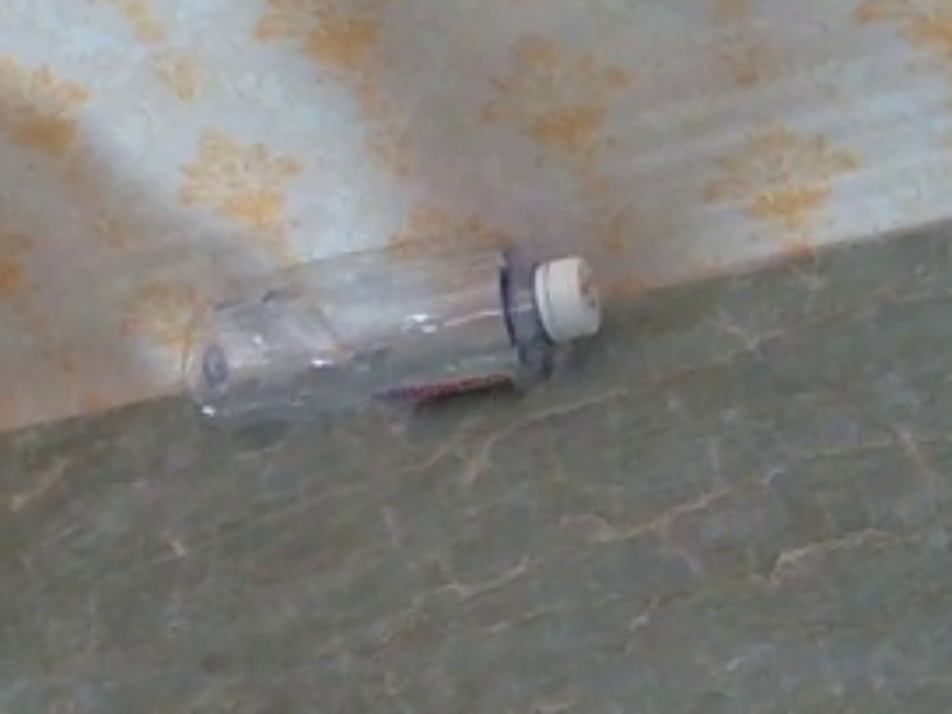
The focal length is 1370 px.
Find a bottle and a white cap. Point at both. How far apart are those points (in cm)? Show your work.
Bottle: pixel (334, 337), depth ≈ 58.7 cm
White cap: pixel (565, 285), depth ≈ 53.9 cm
Difference across the image ≈ 9.4 cm
Depth difference = 58.7 - 53.9 = 4.8 cm
Distance = √(difference across the image² + depth difference²) = √(9.4² + 4.8²) = 10.6 cm
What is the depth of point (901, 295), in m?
0.518
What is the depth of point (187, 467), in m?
0.632
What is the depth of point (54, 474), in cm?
67.3
